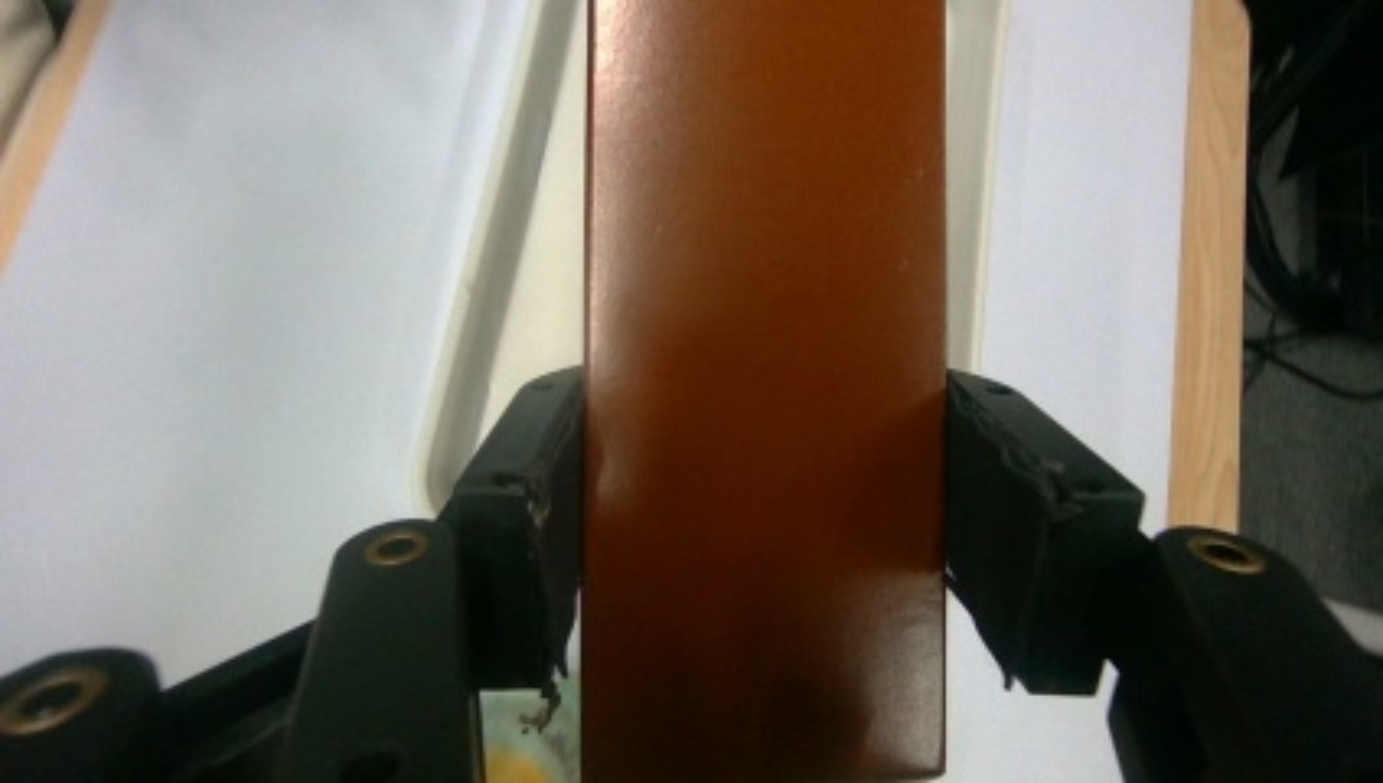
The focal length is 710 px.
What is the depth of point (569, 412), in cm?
8.7
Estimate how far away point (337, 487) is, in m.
0.247
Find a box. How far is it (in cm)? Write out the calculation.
Location: (761, 376)
Endpoints: (588, 391), (944, 391)
Span in pixels = 944 − 588 = 356 px
Physical span ≈ 4.5 cm
Distance = focal length × physical span / span in pixels = 710 × 4.5 / 356 = 9.0 cm
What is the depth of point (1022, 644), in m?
0.074
